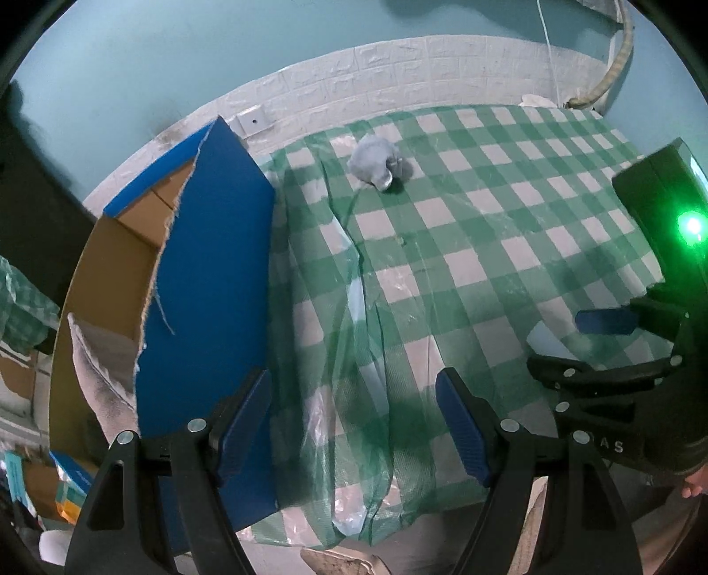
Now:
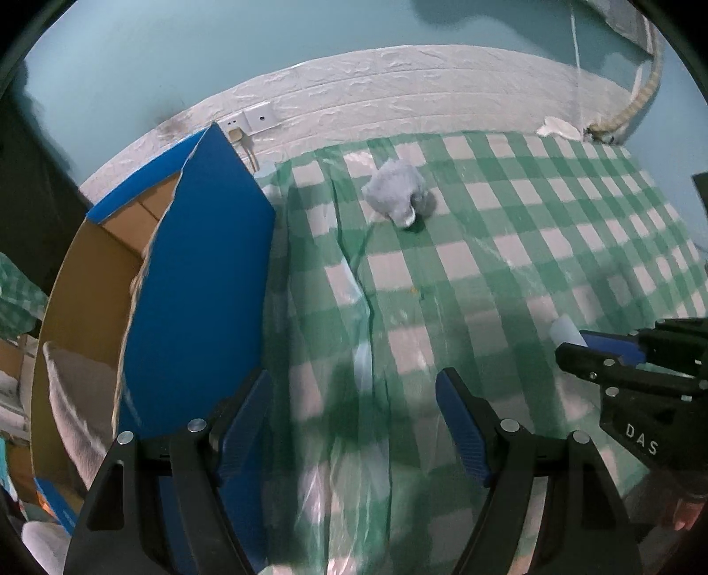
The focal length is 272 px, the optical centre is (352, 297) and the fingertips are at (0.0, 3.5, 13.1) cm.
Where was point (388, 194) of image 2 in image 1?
[367, 162]
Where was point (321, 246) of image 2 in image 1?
[314, 210]
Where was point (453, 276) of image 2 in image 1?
[431, 226]
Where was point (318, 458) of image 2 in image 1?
[321, 381]
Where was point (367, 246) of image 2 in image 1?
[354, 207]
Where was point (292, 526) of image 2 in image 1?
[299, 454]
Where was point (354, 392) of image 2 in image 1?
[350, 321]
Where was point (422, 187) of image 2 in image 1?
[397, 155]
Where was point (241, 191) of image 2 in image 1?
[246, 172]
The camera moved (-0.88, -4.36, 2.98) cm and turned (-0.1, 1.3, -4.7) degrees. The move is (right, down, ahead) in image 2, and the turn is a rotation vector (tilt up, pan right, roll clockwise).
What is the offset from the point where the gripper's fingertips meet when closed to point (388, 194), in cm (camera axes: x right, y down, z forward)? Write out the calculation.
In image 1: (367, 162)
Lens distortion: too large to triangulate
Depth ≈ 19.7 cm
Right of the camera ≈ 2.7 cm
Down from the camera ≈ -8.0 cm
Offset = (right, down, depth) - fingertips = (2.7, -8.0, 19.7) - (0.0, 3.5, 13.1) = (2.7, -11.5, 6.6) cm
Between the fingers? no
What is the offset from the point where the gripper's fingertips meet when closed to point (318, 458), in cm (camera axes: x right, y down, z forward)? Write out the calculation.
In image 1: (321, 381)
Lens distortion: too large to triangulate
Depth ≈ 14.3 cm
Right of the camera ≈ -2.0 cm
Down from the camera ≈ 9.7 cm
Offset = (right, down, depth) - fingertips = (-2.0, 9.7, 14.3) - (0.0, 3.5, 13.1) = (-2.0, 6.2, 1.2) cm
Between the fingers? no
